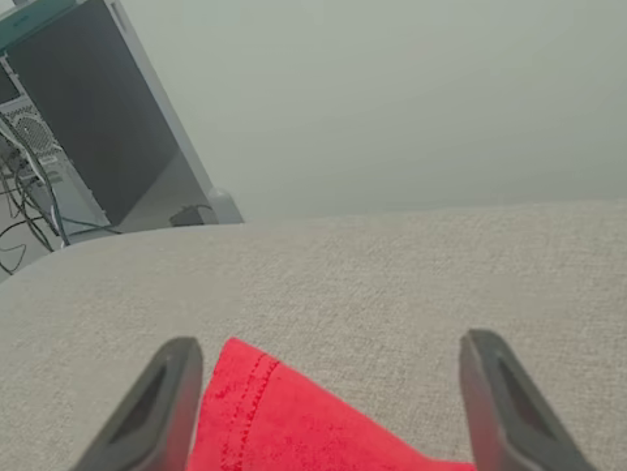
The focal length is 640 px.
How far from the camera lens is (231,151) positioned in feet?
2.75

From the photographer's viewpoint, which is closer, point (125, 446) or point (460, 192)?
point (125, 446)

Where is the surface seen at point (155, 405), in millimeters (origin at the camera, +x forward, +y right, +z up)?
(90, -22, -24)

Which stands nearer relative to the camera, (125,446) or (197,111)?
(125,446)

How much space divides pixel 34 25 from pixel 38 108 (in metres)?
0.18

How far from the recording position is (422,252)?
0.38 m

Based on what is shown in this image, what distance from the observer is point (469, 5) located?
1.972 feet

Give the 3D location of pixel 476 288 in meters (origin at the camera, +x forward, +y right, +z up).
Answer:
(0.327, 0.083, -0.028)

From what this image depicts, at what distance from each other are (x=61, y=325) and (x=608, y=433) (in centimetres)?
38.6

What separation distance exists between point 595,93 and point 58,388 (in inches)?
20.07

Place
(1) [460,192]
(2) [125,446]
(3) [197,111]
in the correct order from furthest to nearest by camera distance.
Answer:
(3) [197,111]
(1) [460,192]
(2) [125,446]

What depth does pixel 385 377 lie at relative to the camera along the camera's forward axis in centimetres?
29.2

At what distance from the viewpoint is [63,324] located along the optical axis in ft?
1.56

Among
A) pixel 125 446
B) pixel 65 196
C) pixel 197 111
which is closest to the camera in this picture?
pixel 125 446

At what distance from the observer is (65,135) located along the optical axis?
142.2 cm

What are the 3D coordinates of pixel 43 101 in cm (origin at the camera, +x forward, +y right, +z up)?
(137.6, -56.2, 27.6)

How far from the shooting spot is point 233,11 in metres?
0.72

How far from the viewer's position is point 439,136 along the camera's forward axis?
0.69 m

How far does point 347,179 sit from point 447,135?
14.4cm

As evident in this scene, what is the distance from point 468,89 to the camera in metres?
0.64

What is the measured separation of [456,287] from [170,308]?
0.679ft

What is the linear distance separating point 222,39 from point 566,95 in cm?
37.6
